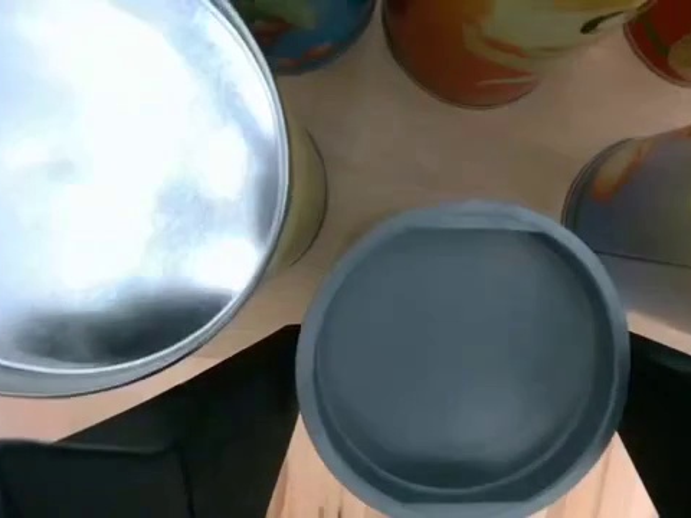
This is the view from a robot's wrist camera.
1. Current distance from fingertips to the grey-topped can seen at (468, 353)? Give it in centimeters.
Around 1.0 cm.
